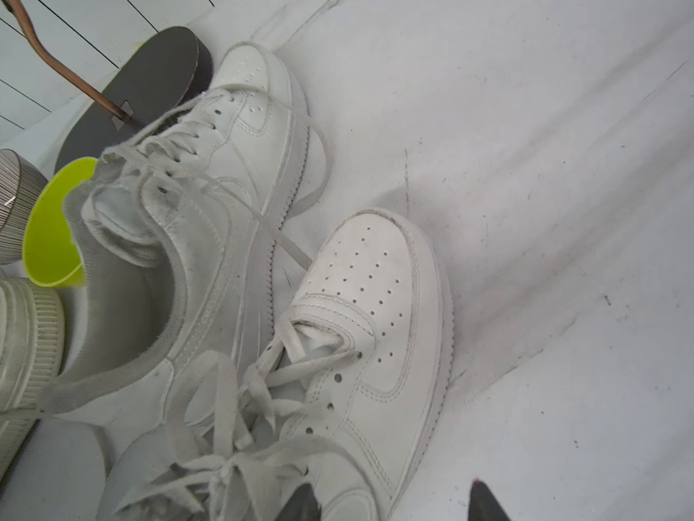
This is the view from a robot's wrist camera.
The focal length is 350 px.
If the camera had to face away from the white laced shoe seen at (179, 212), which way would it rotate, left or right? Right.
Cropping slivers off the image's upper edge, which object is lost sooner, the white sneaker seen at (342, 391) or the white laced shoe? The white laced shoe.
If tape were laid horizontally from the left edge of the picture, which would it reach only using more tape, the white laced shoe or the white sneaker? The white sneaker.
